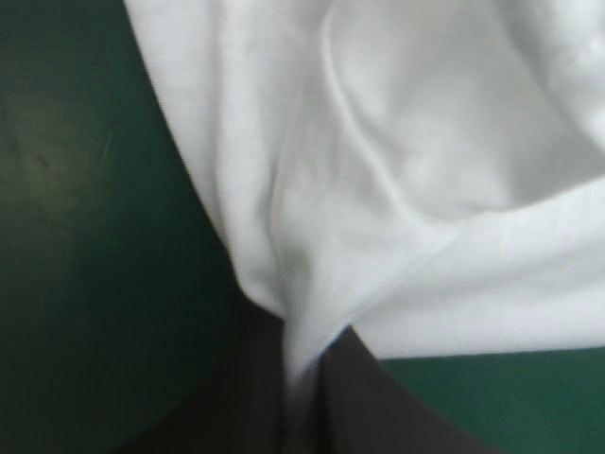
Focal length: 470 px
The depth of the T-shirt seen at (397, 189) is 10.7 centimetres.
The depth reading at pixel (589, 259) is 11.5 centimetres.
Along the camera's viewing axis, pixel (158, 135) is 10.4 centimetres out.
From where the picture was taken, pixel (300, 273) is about 10.6 centimetres away.
